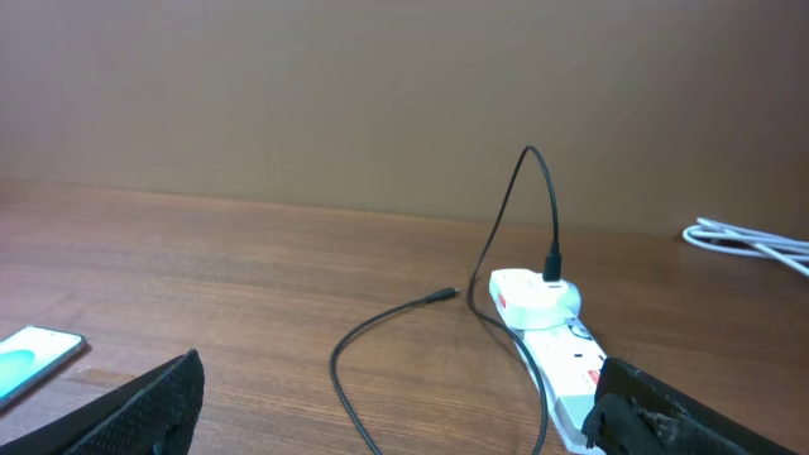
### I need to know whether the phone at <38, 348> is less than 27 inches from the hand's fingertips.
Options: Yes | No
Yes

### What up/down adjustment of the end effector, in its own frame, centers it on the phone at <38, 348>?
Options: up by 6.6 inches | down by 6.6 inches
down by 6.6 inches

